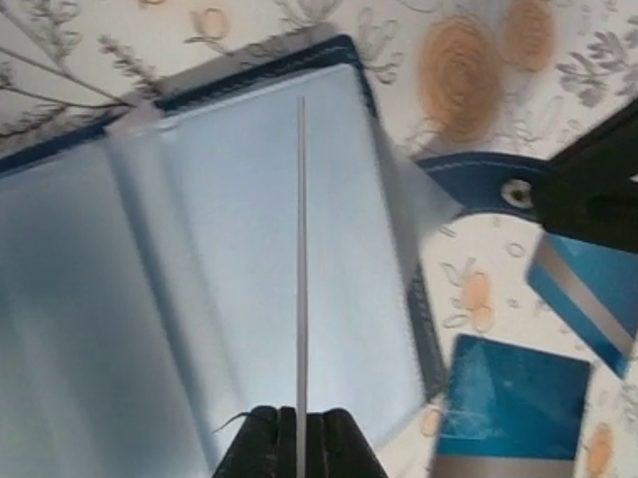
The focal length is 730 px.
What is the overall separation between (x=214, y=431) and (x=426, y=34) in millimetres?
123

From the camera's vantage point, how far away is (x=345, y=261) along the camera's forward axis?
0.627 feet

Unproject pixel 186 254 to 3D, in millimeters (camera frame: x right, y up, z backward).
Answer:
(-30, -3, -161)

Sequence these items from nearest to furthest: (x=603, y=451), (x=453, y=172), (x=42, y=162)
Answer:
(x=42, y=162) < (x=453, y=172) < (x=603, y=451)

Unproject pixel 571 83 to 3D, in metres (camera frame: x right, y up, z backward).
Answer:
(0.090, 0.056, -0.260)

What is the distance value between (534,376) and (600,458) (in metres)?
0.063

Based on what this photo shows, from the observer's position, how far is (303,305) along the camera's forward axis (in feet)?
0.595

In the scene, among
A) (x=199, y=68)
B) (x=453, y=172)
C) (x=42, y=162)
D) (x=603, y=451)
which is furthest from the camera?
(x=603, y=451)

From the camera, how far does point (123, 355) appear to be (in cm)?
15.3

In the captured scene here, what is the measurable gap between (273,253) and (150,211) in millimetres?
34

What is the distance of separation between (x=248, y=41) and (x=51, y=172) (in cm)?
5.6

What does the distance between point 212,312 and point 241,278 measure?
0.011m

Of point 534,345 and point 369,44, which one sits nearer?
point 369,44

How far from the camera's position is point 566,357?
0.271 m

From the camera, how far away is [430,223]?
0.707ft

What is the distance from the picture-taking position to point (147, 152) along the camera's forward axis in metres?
0.153

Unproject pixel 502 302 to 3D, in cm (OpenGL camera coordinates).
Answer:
(6.0, -2.0, -24.3)

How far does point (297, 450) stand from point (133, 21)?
0.330ft

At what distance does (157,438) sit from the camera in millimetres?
159

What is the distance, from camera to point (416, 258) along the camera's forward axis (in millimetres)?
212

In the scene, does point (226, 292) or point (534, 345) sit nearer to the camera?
point (226, 292)

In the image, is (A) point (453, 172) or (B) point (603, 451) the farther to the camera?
(B) point (603, 451)

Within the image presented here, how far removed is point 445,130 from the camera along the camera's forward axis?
21.7 cm
